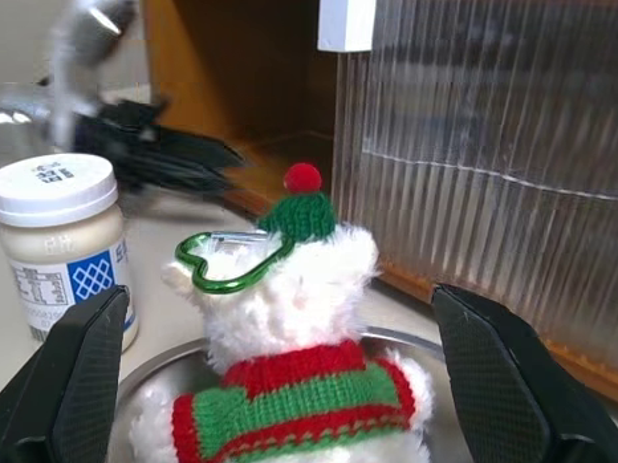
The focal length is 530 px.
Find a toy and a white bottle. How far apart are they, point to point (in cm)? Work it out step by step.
Toy: at (305, 439), depth ≈ 15.2 cm
White bottle: at (61, 232), depth ≈ 23.2 cm
Offset across the image ≈ 11.7 cm
Depth offset = 23.2 - 15.2 = 8.0 cm
Distance = √(offset across the image² + depth offset²) = √(11.7² + 8.0²) = 14.2 cm
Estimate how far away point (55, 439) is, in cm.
6.9
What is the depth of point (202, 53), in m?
0.429
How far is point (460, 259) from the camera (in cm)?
26.6
